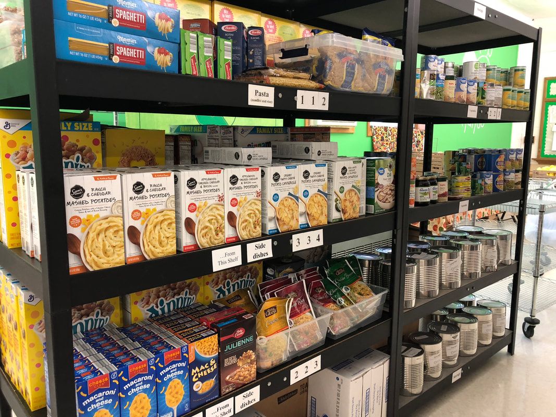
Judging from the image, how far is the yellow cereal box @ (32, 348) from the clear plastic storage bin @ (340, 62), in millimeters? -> 1063 millimeters
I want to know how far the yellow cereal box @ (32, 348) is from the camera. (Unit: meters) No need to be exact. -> 1.56 meters
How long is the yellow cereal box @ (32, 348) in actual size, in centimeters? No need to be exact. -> 28 centimeters
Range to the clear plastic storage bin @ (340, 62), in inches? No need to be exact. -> 71 inches
